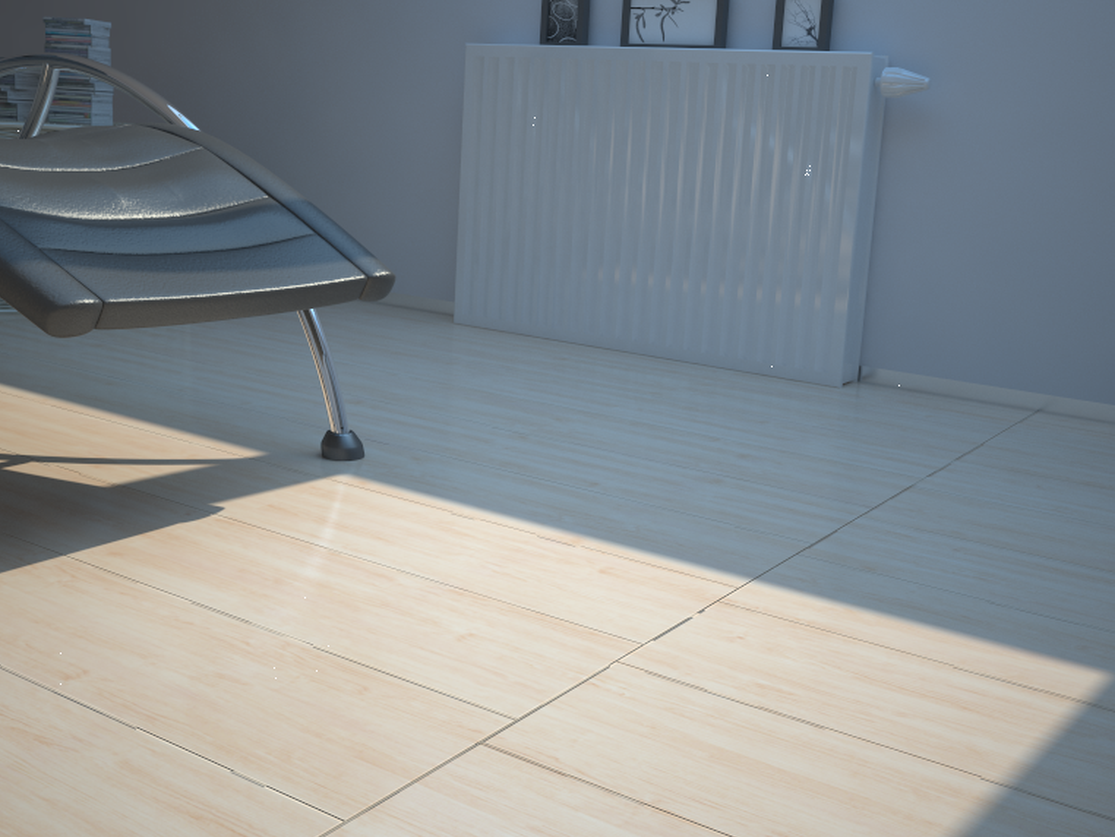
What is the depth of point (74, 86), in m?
3.607
